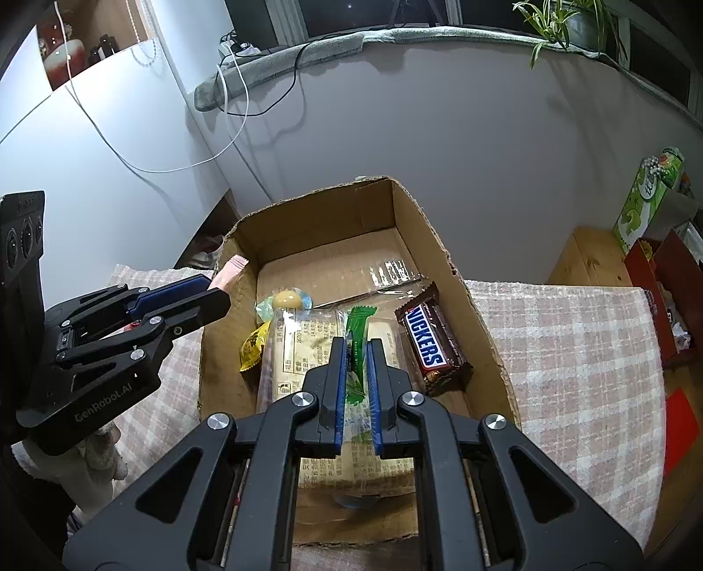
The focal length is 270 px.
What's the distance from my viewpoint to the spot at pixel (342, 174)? The camera is 595 millimetres from the spot at pixel (342, 174).
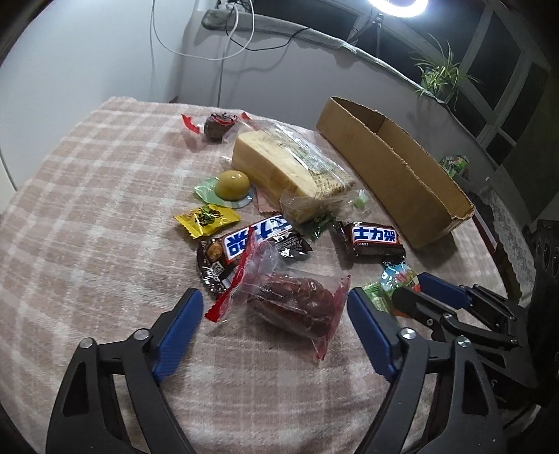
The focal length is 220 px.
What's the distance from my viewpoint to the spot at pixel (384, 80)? The camera is 508 millimetres from the spot at pixel (384, 80).
